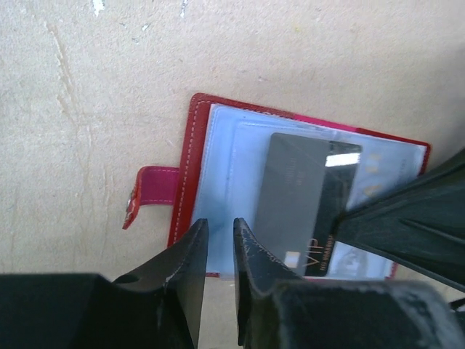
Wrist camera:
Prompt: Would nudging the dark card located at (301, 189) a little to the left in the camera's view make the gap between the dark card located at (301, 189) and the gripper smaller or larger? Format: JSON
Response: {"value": "smaller"}

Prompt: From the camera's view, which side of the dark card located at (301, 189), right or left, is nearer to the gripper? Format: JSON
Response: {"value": "left"}

